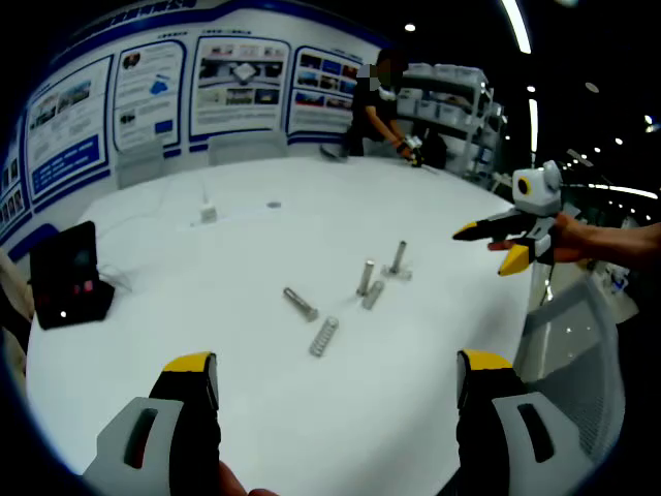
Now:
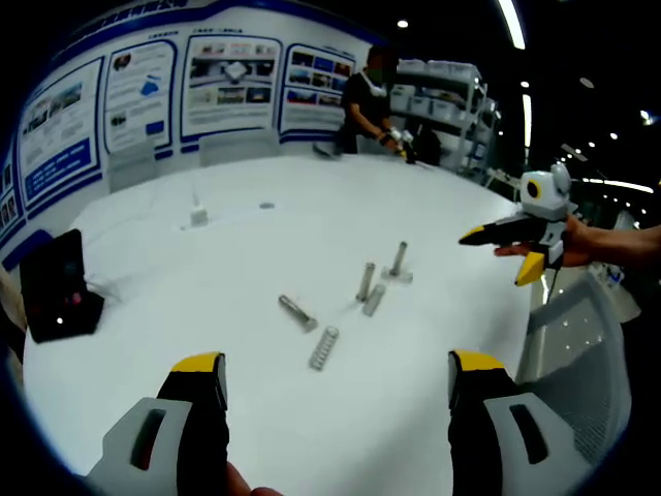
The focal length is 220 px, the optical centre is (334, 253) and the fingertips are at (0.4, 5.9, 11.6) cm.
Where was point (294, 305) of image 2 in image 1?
[297, 297]
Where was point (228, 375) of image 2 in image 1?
[220, 374]
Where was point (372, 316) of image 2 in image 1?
[371, 310]
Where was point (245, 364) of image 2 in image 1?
[246, 353]
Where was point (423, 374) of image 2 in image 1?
[424, 372]
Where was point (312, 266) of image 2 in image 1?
[315, 261]
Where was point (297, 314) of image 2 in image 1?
[300, 305]
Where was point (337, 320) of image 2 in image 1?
[337, 312]
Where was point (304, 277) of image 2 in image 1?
[307, 272]
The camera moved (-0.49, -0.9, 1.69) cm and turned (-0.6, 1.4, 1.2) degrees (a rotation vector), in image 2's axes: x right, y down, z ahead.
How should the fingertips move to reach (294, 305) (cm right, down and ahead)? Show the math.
Same point in image 1: (297, 297)
Lens distortion: small
Without the rotation = (297, 297) rotated by (0.6, -1.4, -1.2) degrees = (292, 296)
Disparity in y = 296 - 305 = -9 px, too small to triangulate
Depth by eye ≈ 26.0 cm
Right of the camera ≈ -4.8 cm
Down from the camera ≈ 6.3 cm
From the fingertips = (right, down, depth) - fingertips = (-4.8, 6.3, 26.0) - (0.4, 5.9, 11.6) = (-5.2, 0.4, 14.4) cm
Between the fingers? no
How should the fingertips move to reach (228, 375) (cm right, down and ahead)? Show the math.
Same point in image 1: (220, 374)
Lens distortion: too large to triangulate
Depth by eye ≈ 18.0 cm
Right of the camera ≈ -10.7 cm
Down from the camera ≈ 12.5 cm
From the fingertips = (right, down, depth) - fingertips = (-10.7, 12.5, 18.0) - (0.4, 5.9, 11.6) = (-11.1, 6.6, 6.4) cm
Between the fingers? no
